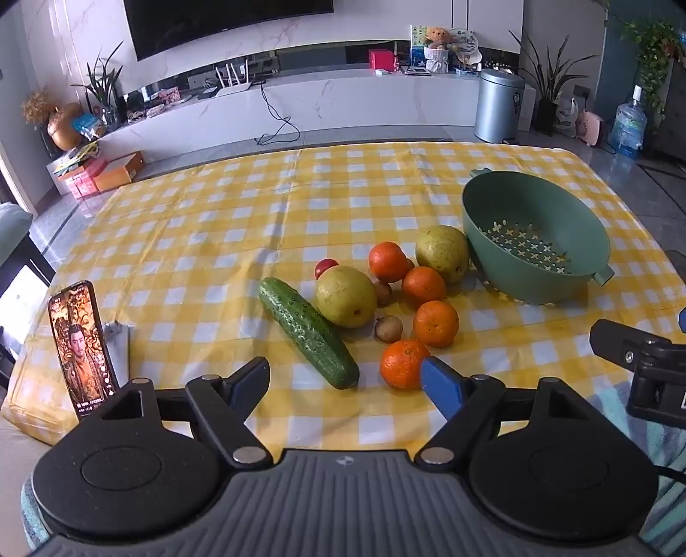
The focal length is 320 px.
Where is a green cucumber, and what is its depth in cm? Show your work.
Position in the image: (303, 324)
Edges: (295, 343), (324, 319)
Size in pixels = sqrt((324 - 295)^2 + (343 - 319)^2) = 38 px
Actual size ≈ 3.6 cm
Depth = focal length * actual size / size in pixels = 320 * 3.6 / 38 = 30.3 cm
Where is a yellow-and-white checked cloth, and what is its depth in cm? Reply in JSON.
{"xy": [177, 254], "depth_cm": 43.4}
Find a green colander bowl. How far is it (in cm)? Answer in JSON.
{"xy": [537, 242], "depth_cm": 39.8}
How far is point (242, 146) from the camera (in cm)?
162.8
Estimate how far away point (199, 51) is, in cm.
140.5
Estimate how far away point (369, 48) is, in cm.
153.4
